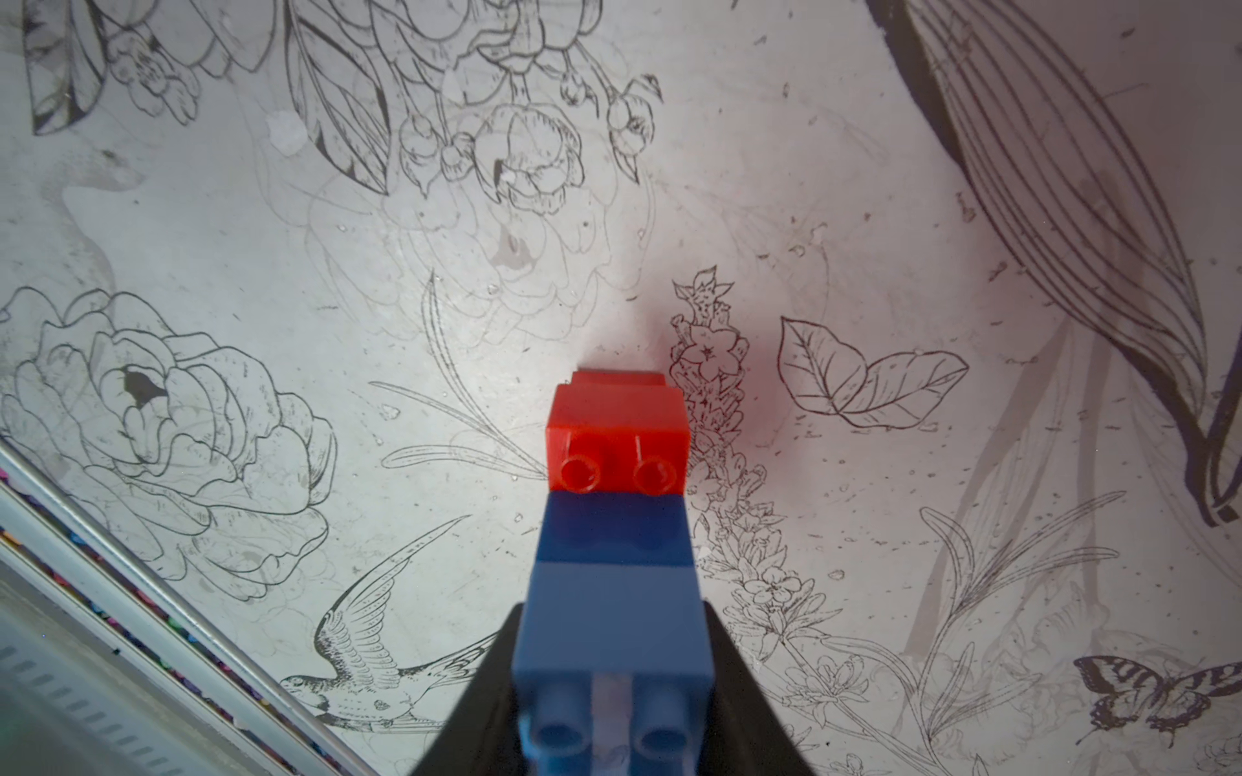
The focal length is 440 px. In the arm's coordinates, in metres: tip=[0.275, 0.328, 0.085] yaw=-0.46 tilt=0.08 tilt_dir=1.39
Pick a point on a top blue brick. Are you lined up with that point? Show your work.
Top blue brick: pixel (627, 529)
Where the gripper would land: (613, 629)
Gap right in the picture: about 0.003 m
Gap up in the picture: about 0.021 m
Picture right, in the arm's axes = (cos(yaw), sin(yaw)) = (cos(-0.46), sin(-0.46)) = (0.896, -0.444)
Picture up, in the arm's axes = (-sin(yaw), cos(yaw)) = (0.444, 0.896)
Move = gap right * picture right + gap up * picture up = 0.003 * (0.896, -0.444) + 0.021 * (0.444, 0.896) = (0.012, 0.017) m
New position = tip + move = (0.275, 0.328) + (0.012, 0.017) = (0.287, 0.345) m
Distance to move = sqrt(0.012^2 + 0.017^2) = 0.021 m
Lined up (within 0.02 m)? 0.021 >= 0.02, so no
